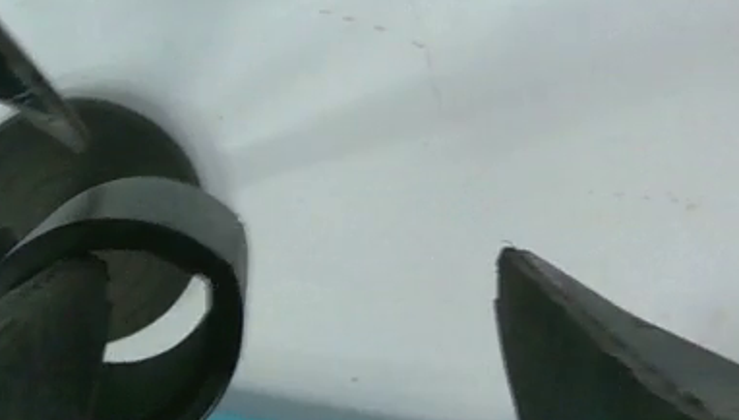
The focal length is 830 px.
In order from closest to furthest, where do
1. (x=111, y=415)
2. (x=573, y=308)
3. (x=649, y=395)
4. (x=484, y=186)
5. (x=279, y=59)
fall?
(x=649, y=395) → (x=573, y=308) → (x=111, y=415) → (x=279, y=59) → (x=484, y=186)

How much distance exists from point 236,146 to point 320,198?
0.046 meters

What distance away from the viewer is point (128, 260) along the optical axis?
36.2 centimetres

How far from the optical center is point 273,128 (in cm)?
37.9

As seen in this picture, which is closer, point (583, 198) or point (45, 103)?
point (45, 103)

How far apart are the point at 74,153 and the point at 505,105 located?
0.662 feet

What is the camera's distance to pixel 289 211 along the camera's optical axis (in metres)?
0.387

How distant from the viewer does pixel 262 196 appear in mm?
383

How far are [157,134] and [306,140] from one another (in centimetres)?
6.9

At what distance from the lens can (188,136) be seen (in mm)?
370

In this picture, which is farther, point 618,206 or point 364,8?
point 618,206

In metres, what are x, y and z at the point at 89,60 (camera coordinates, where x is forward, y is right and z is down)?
(0.354, -0.123, -0.066)

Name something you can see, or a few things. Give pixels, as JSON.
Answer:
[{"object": "clip ring", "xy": [155, 304]}]

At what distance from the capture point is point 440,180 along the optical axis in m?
0.403

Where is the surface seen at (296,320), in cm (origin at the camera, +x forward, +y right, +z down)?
(39.6, -3.5, 5.2)

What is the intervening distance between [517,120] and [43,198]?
22.3 centimetres

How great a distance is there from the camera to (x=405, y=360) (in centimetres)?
41.3

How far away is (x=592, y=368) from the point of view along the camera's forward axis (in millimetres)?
104
